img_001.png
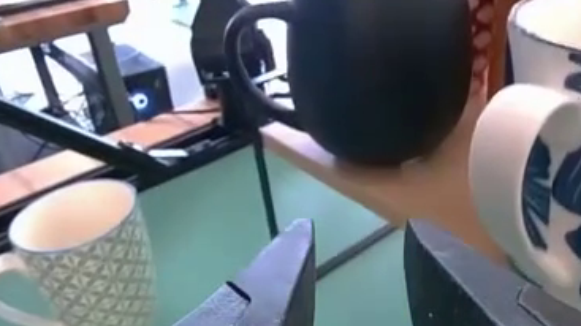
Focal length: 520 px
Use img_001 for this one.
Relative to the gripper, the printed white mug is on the left.
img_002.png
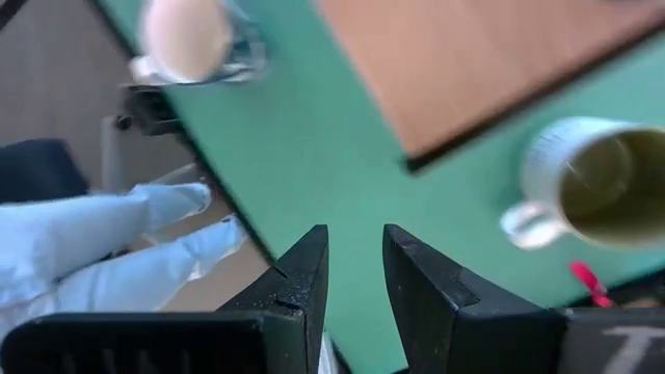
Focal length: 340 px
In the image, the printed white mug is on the right.
